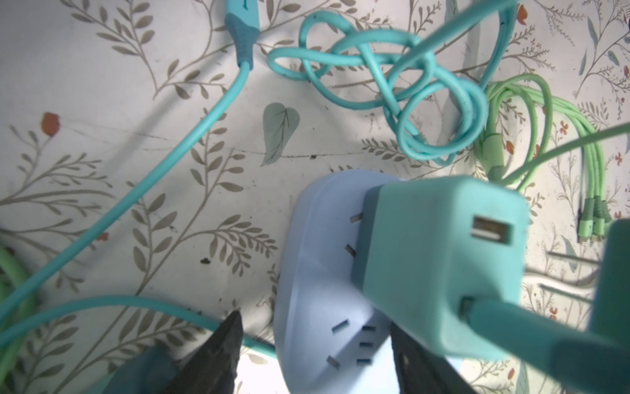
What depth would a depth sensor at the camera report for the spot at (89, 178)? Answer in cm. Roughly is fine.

About 9 centimeters.

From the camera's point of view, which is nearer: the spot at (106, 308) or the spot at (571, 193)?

The spot at (106, 308).

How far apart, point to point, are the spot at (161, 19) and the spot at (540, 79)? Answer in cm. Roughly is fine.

About 23 centimeters.

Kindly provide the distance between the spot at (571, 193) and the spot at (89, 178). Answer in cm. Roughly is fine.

About 34 centimeters.

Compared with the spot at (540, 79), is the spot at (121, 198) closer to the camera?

Yes.

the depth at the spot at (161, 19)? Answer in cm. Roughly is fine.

About 10 centimeters.

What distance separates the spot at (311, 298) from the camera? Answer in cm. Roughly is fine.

About 9 centimeters.

